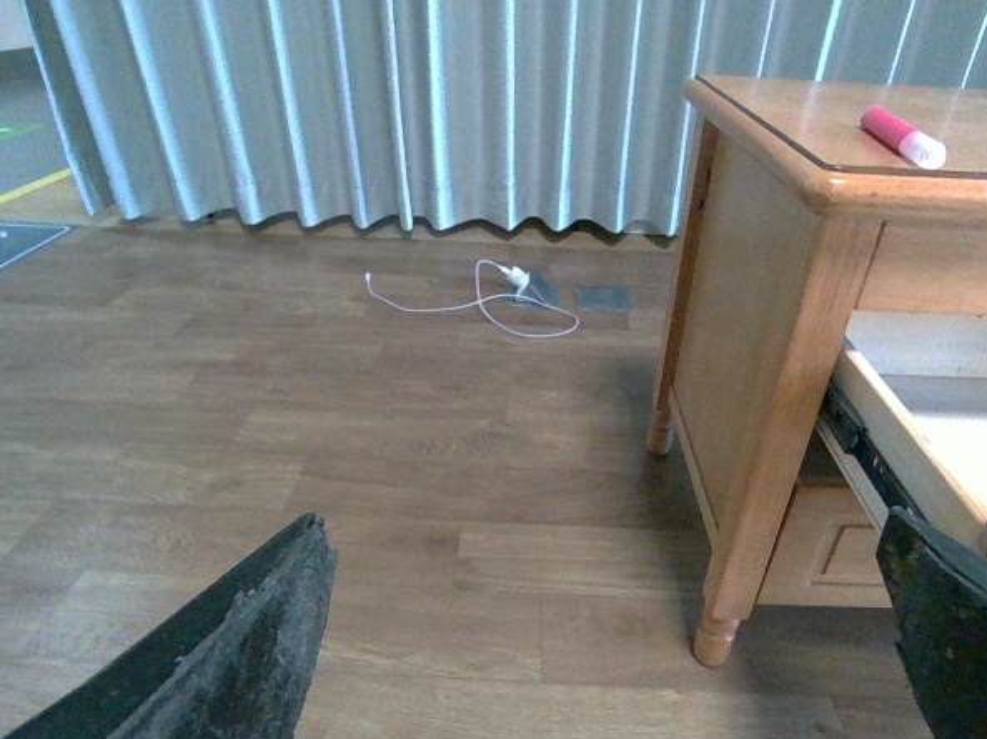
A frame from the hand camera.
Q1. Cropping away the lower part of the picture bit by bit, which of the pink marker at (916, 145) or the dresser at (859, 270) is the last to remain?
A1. The pink marker.

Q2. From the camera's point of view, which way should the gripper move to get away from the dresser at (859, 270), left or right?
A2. Left.

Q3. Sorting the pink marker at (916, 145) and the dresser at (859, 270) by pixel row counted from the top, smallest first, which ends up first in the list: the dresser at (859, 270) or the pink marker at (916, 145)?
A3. The pink marker.

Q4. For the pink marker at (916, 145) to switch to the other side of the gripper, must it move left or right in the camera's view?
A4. Left.

